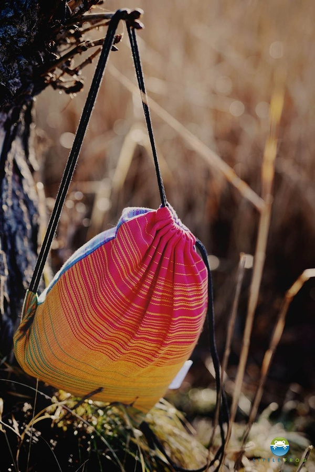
What is the maximum extent of the pink and yellow fabric bag at pixel (118, 293) in millimeters?
Answer: 638 mm
Judging by the image, how wide do you think the pink and yellow fabric bag at pixel (118, 293) is in millimeters?
Answer: 296 mm
Work out which of the pink and yellow fabric bag at pixel (118, 293) and the bare twig at pixel (259, 246) is closer to the camera.
Answer: The pink and yellow fabric bag
Check the length of the bag strap loop at pixel (83, 130). Measure in millimeters.
Answer: 463 mm
Do you know how wide the bare twig at pixel (259, 246) is in millimeters?
Answer: 17 mm
